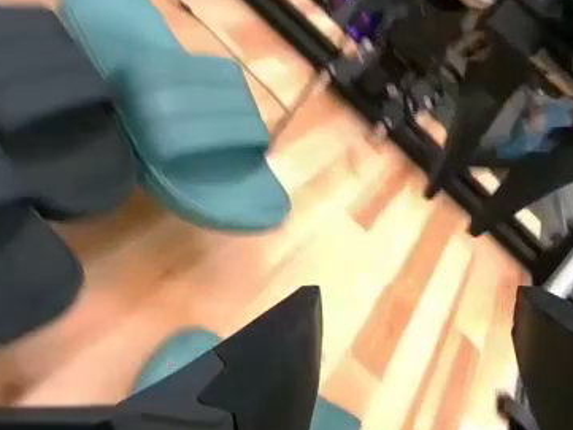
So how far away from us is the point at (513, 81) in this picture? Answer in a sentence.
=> In this image, the depth of the point at (513, 81) is roughly 0.212 meters.
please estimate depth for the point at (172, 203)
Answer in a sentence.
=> The distance from the camera to the point at (172, 203) is 0.362 meters.
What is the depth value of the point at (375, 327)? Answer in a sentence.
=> The z-distance from the camera to the point at (375, 327) is 0.478 meters.
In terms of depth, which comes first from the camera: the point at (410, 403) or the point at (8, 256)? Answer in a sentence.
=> For the point at (410, 403) versus the point at (8, 256), closer to the camera is the point at (8, 256).
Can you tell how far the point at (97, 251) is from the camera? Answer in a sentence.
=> The camera sees the point at (97, 251) at a depth of 0.385 meters.
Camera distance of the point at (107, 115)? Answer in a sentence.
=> In this image, the depth of the point at (107, 115) is roughly 0.359 meters.
